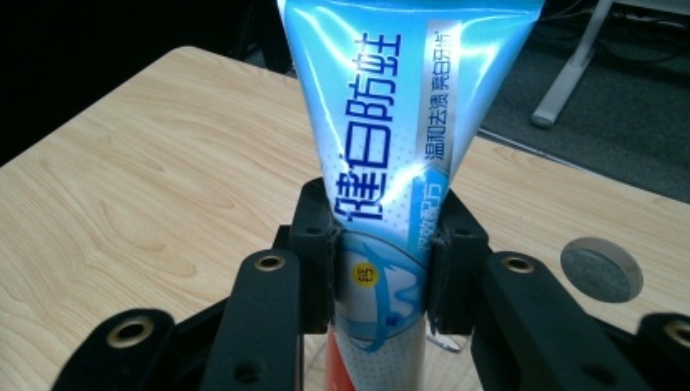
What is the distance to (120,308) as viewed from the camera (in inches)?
10.82

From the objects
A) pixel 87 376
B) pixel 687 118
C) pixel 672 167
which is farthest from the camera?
pixel 687 118

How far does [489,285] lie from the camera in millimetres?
71

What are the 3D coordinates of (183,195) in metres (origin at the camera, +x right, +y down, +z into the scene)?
(-0.151, 0.000, 0.337)

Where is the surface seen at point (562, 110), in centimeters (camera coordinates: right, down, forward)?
(73.7, -28.7, 121.8)

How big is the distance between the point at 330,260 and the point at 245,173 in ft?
0.926

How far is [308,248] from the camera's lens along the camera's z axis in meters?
0.077

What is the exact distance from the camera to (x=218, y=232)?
12.07 inches

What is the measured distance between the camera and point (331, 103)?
0.082 metres

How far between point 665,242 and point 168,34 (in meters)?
1.197

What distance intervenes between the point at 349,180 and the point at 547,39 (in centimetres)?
173.2

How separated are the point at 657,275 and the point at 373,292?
0.260m

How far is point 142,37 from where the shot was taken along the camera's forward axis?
973mm

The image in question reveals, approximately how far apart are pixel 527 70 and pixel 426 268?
1.528 meters

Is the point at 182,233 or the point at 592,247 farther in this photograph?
the point at 182,233

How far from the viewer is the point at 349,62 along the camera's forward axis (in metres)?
0.081

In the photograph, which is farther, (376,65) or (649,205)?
(649,205)

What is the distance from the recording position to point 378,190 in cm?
8.2

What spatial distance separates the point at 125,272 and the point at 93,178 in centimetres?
13.1

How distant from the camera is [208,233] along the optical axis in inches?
12.06

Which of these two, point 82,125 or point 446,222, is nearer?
point 446,222

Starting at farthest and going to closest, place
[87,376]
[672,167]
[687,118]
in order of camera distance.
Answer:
[687,118] → [672,167] → [87,376]

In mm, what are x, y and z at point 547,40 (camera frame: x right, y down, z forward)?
(825, -629, 1461)
